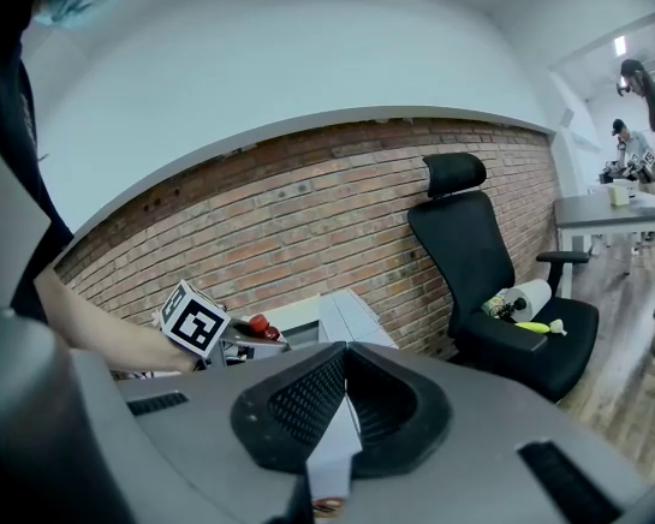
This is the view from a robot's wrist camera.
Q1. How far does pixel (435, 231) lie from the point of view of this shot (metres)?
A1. 0.656

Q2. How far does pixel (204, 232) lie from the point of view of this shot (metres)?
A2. 0.695

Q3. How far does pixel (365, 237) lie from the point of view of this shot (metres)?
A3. 0.763

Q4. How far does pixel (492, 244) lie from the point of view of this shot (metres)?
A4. 0.656

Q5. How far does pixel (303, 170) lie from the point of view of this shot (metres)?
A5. 0.707

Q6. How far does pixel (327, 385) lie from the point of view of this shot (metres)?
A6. 0.081

